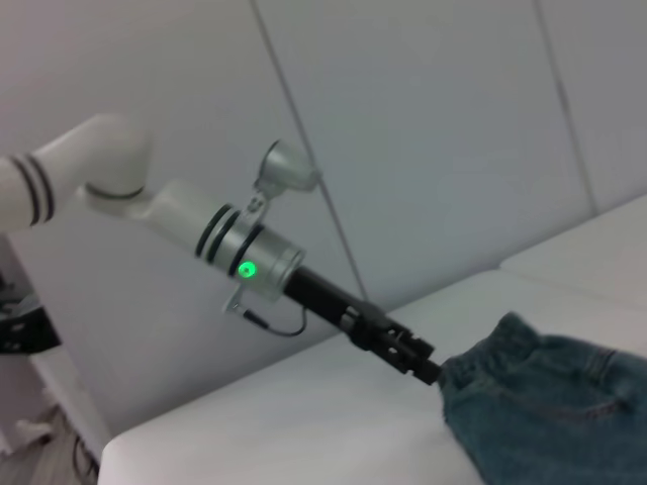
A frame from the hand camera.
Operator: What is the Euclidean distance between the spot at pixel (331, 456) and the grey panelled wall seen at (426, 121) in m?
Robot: I'd say 0.490 meters.
